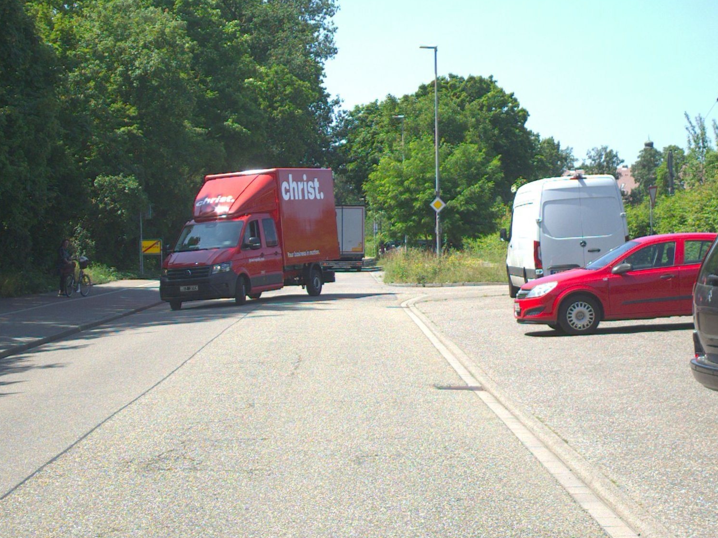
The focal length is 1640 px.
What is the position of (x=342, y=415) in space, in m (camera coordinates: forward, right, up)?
(14.55, -0.15, -1.29)

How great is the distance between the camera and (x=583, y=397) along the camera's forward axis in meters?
15.9

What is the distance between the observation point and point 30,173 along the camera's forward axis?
135 ft

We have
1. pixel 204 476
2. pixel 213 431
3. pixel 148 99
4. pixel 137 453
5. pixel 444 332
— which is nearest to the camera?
pixel 204 476

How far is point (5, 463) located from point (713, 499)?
197 inches

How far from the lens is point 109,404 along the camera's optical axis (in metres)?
15.7

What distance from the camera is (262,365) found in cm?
2014

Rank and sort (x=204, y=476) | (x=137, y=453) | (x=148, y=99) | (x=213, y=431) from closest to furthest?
(x=204, y=476)
(x=137, y=453)
(x=213, y=431)
(x=148, y=99)

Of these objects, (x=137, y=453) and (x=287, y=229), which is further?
(x=287, y=229)

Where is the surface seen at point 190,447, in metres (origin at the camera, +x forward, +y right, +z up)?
(12.32, -1.27, -1.33)

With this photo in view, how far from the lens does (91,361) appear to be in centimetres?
2202

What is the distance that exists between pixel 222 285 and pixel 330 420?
2551 centimetres

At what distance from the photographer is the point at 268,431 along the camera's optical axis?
13.3 m

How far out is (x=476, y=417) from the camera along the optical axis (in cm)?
1446

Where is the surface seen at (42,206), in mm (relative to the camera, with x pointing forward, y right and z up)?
(47190, -9089, 1795)

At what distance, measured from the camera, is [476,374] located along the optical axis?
19.4 m

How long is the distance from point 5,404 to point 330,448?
5.33 m

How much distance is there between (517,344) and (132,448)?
11.7 metres

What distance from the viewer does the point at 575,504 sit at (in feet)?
32.0

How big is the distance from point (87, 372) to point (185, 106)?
56.4m

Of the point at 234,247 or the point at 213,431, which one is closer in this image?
the point at 213,431

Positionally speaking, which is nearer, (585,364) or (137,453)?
(137,453)

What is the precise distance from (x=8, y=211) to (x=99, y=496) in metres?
35.1
